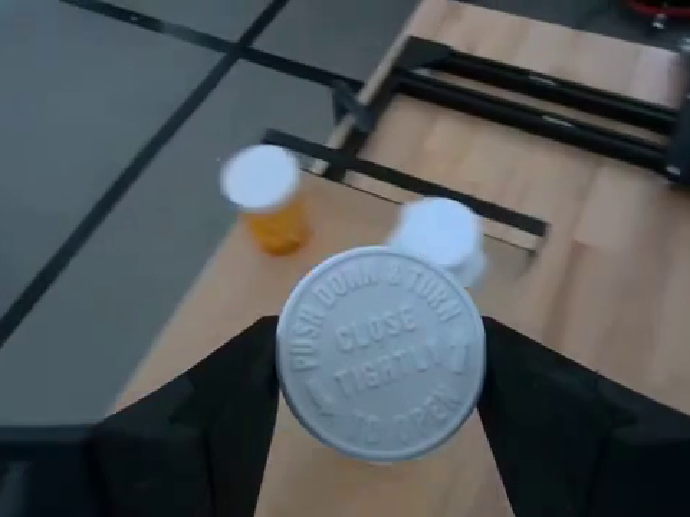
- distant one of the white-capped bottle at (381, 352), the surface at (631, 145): surface at (631, 145)
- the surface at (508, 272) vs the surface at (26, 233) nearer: surface at (508, 272)
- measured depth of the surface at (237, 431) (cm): 7.2
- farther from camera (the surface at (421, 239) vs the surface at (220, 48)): surface at (220, 48)
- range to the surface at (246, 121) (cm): 171.5
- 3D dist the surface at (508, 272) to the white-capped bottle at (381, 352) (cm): 22.9
